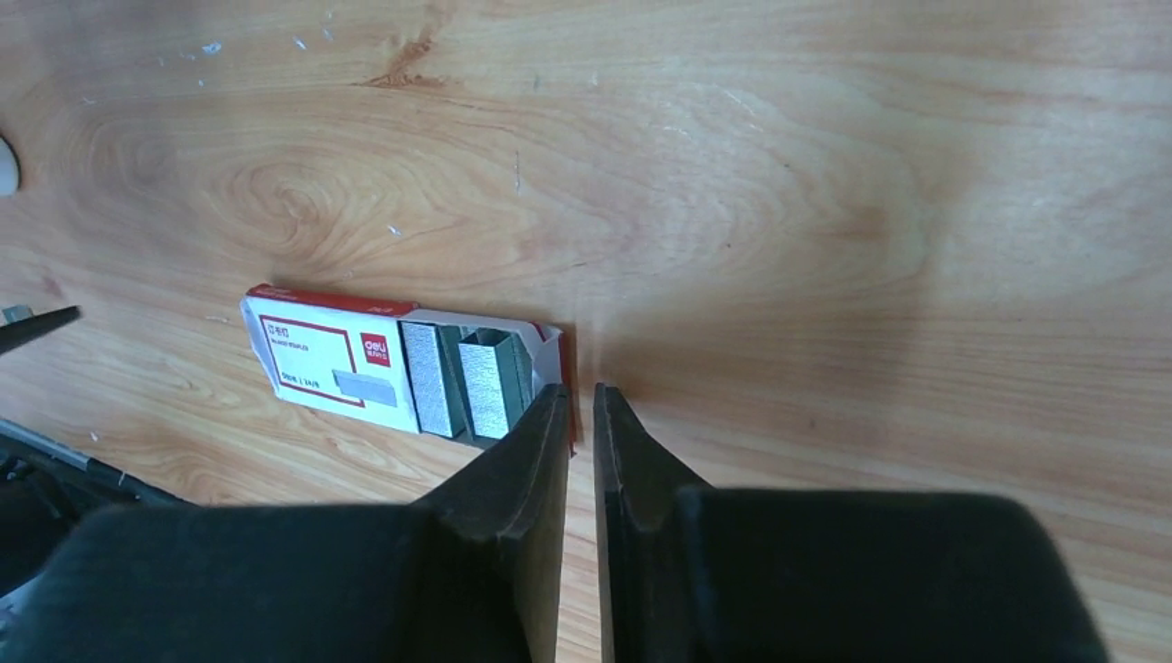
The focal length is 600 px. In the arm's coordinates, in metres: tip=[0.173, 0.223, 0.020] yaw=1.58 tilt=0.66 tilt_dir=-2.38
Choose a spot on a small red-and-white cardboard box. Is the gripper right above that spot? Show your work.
Small red-and-white cardboard box: pixel (324, 337)
Where the gripper would land: (576, 381)
Error right in the image ≈ -0.078 m
Error up in the image ≈ 0.004 m
Image right, in the arm's axes = (cos(yaw), sin(yaw)) = (cos(1.58), sin(1.58)) = (-0.009, 1.000)
Image up, in the arm's axes = (-sin(yaw), cos(yaw)) = (-1.000, -0.009)
Move = error right * image right + error up * image up = -0.078 * (-0.009, 1.000) + 0.004 * (-1.000, -0.009) = (-0.003, -0.078) m
Goal = tip + move = (0.173, 0.223) + (-0.003, -0.078) = (0.170, 0.145) m
Distance to move = sqrt((-0.003)^2 + (-0.078)^2) = 0.078 m
Lined up (within 0.02 m)? 0.078 >= 0.02, so no
